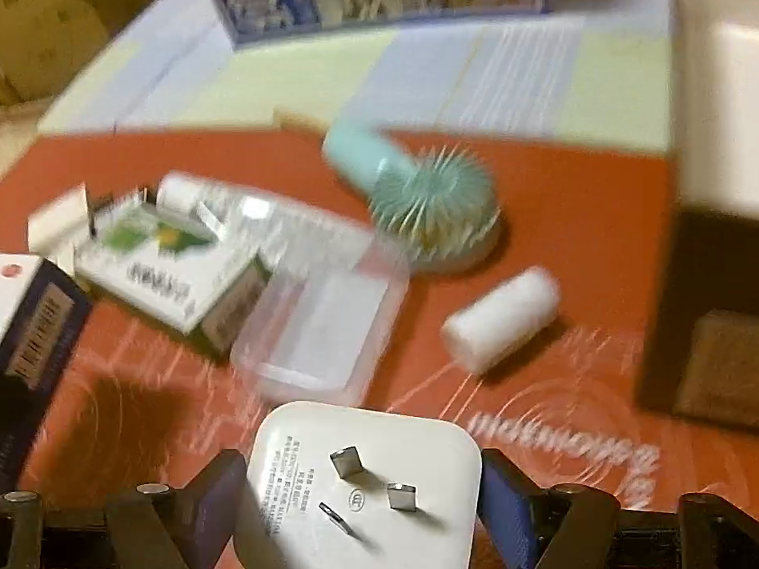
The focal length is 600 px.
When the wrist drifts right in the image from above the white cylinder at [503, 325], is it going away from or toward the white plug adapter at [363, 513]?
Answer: away from
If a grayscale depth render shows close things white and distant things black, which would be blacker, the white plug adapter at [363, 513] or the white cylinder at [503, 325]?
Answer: the white cylinder
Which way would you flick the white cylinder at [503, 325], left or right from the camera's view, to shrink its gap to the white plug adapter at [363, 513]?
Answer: left
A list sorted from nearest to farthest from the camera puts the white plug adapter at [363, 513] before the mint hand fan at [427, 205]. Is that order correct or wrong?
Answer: correct
